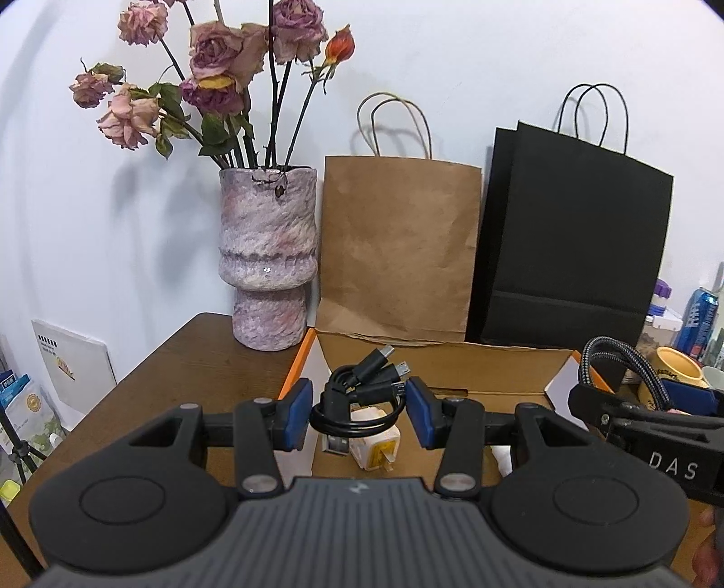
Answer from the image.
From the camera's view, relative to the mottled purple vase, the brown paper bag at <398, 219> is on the right.
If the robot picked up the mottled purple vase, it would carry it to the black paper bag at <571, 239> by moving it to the right in the frame.
